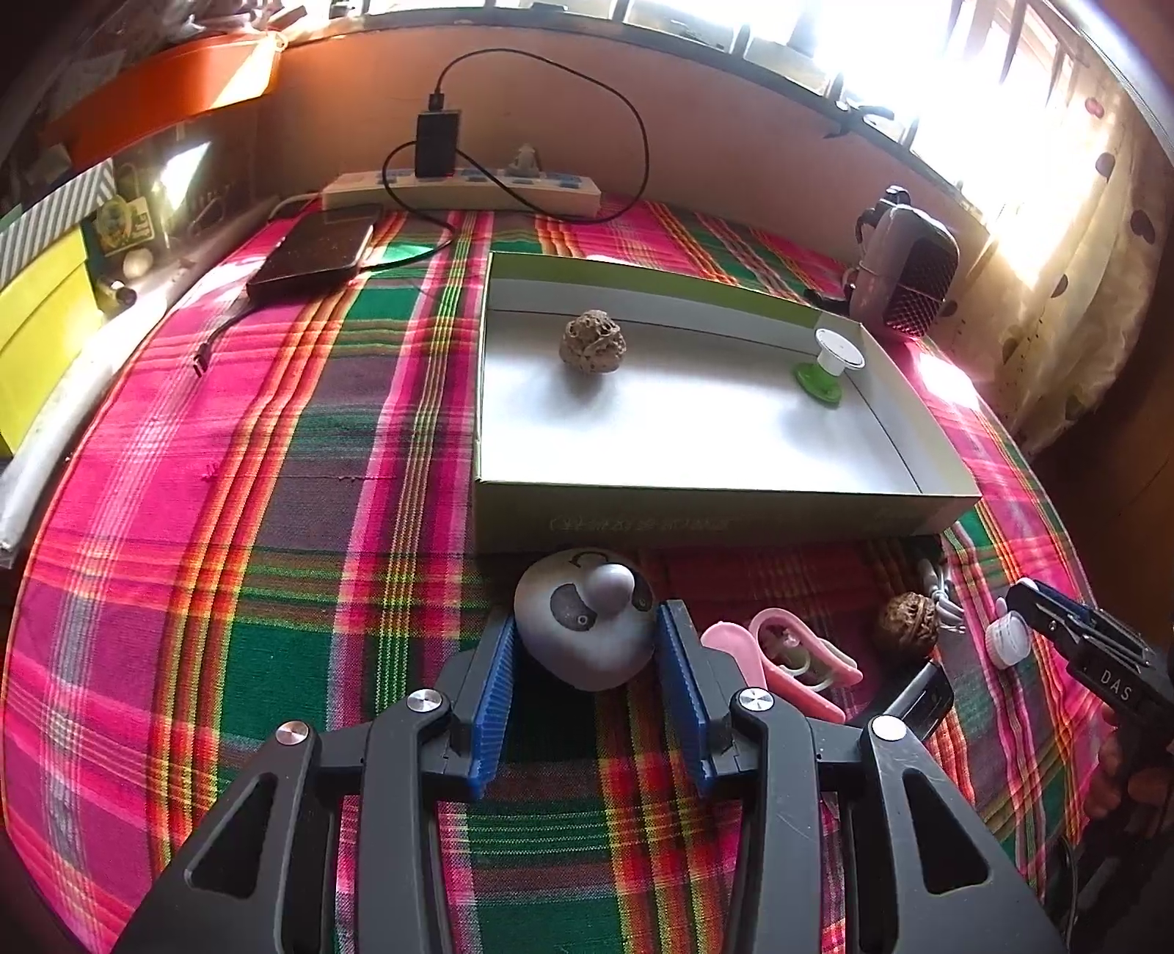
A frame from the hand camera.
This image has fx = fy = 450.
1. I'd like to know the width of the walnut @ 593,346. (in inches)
1.1 in.
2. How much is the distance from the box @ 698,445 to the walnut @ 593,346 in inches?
2.4 in.
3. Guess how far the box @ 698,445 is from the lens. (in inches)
7.5 in.
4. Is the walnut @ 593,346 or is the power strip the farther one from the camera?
The power strip.
